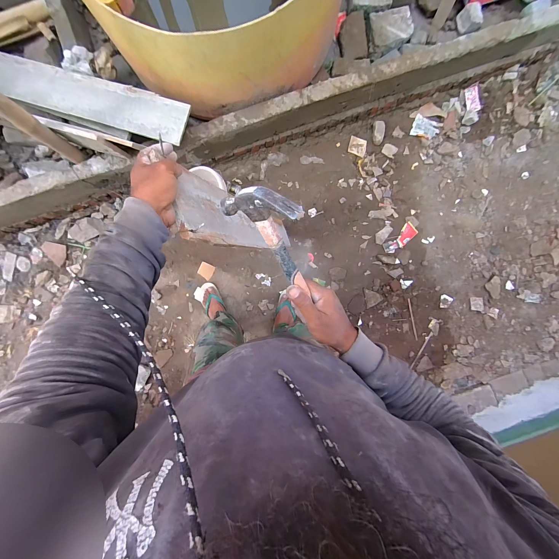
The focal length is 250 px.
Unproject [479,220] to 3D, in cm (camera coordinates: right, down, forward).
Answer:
(116.7, -34.2, 144.7)

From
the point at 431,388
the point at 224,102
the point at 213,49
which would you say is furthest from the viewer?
the point at 224,102

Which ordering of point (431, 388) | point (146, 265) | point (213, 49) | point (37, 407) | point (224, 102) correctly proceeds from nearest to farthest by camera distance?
point (37, 407) < point (146, 265) < point (431, 388) < point (213, 49) < point (224, 102)

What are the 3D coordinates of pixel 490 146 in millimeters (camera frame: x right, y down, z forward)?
(1204, -761, 1418)

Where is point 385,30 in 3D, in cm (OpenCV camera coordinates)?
(51.7, -121.9, 121.6)

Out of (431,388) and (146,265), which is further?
(431,388)

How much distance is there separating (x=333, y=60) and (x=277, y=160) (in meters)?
0.535

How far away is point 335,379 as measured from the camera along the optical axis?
1.065 ft

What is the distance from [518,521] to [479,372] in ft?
5.579

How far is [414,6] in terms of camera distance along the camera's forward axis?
48.94 inches

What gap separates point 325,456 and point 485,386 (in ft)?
6.023

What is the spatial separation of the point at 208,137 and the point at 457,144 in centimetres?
138.4

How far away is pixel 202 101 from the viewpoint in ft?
3.526

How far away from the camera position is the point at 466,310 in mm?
1476

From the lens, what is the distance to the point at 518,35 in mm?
1141

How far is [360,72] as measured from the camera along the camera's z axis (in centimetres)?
112.6

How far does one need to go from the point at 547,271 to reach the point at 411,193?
95.1 cm

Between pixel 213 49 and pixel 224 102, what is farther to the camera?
pixel 224 102

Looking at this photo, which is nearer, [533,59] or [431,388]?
[431,388]

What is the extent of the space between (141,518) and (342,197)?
1483mm

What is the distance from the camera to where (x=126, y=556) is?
14.4 centimetres

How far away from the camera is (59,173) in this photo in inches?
43.19

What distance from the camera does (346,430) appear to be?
0.734ft
